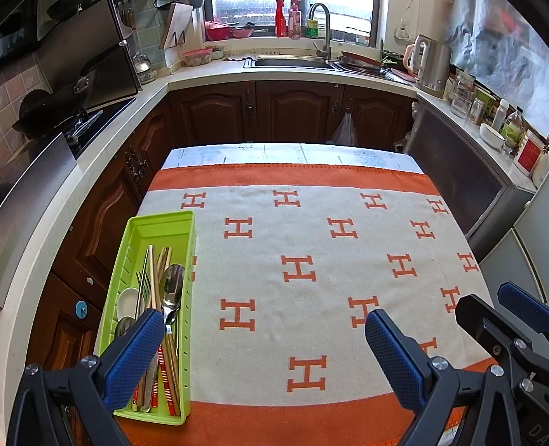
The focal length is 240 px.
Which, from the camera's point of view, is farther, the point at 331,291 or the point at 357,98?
the point at 357,98

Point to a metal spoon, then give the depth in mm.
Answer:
(171, 287), 285 mm

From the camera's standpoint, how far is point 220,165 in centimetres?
51.4

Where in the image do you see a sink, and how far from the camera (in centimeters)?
(291,63), 98.4 centimeters

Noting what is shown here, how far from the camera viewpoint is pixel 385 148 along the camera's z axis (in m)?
1.09

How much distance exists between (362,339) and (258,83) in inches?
36.46

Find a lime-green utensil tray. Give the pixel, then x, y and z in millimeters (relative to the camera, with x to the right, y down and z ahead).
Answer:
[169, 223], at (-171, -1, 366)

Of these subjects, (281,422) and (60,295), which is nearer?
(281,422)

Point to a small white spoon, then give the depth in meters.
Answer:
(127, 301), 0.270 meters

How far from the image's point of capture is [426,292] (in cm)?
31.8

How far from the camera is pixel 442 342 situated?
0.26 meters

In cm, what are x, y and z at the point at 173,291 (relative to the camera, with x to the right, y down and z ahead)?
(-13.3, 8.8, 28.4)

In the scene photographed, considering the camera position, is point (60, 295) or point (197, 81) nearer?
point (60, 295)

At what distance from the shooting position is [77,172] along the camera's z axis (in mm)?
368

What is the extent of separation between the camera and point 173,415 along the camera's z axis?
0.19m

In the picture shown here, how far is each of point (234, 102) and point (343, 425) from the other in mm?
1040

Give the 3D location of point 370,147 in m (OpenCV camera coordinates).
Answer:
(0.474, -0.380, 1.081)

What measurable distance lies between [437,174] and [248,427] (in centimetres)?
104.0

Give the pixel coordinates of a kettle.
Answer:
[433, 68]

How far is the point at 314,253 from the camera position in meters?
0.37

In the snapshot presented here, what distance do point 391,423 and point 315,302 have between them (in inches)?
8.06

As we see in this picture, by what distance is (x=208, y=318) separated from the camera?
11.42 inches
